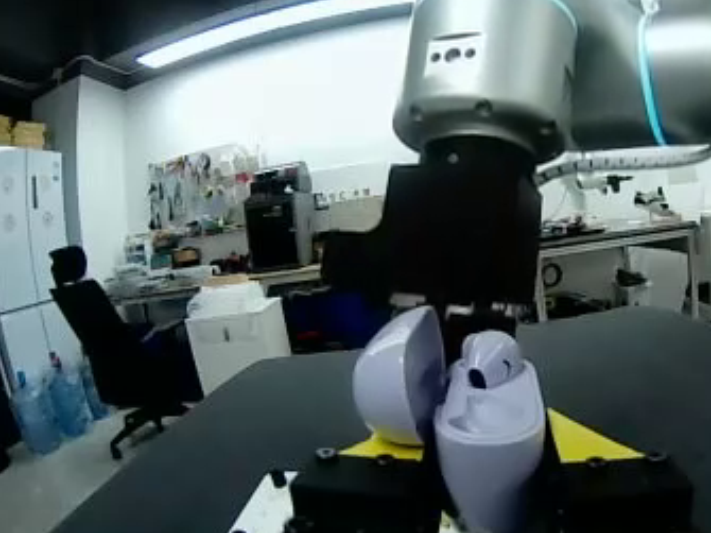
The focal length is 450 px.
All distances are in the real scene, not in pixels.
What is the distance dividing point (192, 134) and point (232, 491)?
3.582m

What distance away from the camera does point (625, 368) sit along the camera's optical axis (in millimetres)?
410

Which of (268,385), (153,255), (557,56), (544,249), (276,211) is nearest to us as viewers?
(557,56)

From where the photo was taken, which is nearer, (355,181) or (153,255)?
(355,181)

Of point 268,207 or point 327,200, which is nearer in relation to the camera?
point 268,207

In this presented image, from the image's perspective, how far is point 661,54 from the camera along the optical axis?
7.90 inches

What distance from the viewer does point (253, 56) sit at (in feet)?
10.823

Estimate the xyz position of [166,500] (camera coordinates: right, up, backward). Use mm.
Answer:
(-179, -195, -328)

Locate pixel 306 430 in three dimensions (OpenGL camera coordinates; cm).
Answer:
(-5.8, -16.5, -44.0)

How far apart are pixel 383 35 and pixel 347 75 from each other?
0.410 metres

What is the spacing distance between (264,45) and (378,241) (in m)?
3.604

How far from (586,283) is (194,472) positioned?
3038 millimetres

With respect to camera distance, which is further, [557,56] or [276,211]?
[276,211]

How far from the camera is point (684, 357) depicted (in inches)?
15.16

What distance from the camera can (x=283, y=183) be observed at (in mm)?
2827

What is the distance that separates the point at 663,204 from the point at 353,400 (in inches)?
94.56

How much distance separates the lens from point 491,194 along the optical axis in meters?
0.190

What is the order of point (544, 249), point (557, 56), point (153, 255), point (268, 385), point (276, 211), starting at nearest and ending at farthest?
point (557, 56), point (268, 385), point (544, 249), point (276, 211), point (153, 255)

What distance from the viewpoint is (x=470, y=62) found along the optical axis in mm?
184

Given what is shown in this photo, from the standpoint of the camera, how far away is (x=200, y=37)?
113.39 inches

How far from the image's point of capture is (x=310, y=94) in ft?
10.473

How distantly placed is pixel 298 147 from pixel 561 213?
1932mm

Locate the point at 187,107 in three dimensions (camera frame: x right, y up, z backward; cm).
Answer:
(-149.8, 126.9, -345.6)
